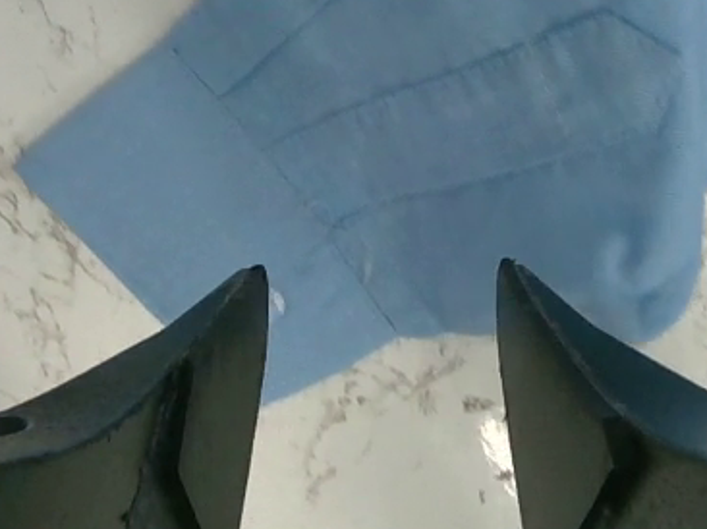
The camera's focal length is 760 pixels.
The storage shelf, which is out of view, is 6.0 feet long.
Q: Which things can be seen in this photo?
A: Blue garment, marbled surface, two gripper fingers
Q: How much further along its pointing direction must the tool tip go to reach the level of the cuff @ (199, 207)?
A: 0.05 metres
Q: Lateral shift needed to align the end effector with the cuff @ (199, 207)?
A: left: 0.05 metres
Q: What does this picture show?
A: Two dark gripper fingers reach over a piece of blue fabric with stitched seams, lying on a pale, veined surface.
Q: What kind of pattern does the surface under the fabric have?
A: It has a marble-like pattern of irregular grey-brown veins.
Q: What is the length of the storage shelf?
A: The storage shelf is 6.0 feet long.
